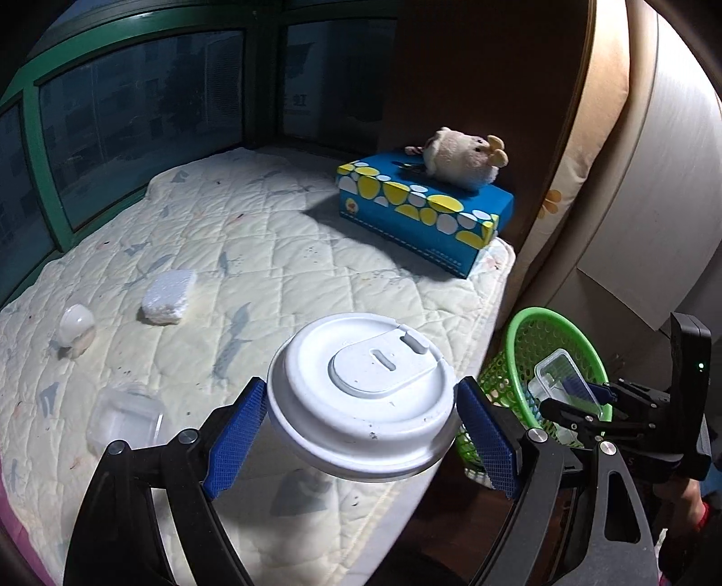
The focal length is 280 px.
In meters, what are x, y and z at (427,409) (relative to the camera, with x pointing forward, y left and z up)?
(0.104, -0.027, -0.041)

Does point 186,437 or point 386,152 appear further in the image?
point 386,152

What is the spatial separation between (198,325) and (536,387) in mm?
347

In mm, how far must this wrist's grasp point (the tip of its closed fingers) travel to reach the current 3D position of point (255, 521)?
148

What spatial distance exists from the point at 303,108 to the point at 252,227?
51.9 cm

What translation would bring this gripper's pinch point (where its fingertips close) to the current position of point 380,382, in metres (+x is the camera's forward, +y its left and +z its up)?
(-0.020, -0.008, 0.004)

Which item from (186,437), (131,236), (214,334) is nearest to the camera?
(186,437)

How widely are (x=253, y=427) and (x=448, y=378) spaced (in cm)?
8.6

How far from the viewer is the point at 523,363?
0.501m

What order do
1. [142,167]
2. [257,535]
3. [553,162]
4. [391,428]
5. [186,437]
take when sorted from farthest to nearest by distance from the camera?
[142,167], [553,162], [257,535], [391,428], [186,437]

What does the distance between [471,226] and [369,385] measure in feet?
0.809

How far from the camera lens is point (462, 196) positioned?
0.320 m

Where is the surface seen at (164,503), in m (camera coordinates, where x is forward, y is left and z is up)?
(0.139, 0.160, -0.161)

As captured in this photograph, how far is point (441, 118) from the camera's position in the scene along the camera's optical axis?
0.362 meters

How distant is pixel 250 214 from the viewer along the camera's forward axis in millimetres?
413

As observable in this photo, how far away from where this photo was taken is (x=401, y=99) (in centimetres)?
37.4

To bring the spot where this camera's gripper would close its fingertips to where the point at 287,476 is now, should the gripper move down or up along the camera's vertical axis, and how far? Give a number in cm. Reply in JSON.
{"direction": "down", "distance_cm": 9.5}

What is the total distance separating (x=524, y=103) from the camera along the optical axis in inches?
10.76

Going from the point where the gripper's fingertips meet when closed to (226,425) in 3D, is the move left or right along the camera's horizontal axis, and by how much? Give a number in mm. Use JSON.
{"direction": "left", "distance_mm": 44}

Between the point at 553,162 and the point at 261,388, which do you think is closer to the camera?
the point at 261,388

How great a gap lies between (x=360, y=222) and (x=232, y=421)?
36.3 cm

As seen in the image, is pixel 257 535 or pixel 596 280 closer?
pixel 257 535

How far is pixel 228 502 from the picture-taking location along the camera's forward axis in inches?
6.13

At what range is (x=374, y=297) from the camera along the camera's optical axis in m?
0.311

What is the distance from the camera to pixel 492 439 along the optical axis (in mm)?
78

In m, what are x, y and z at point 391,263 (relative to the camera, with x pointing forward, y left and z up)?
(0.352, -0.040, 0.054)

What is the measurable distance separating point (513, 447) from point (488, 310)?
0.905 ft
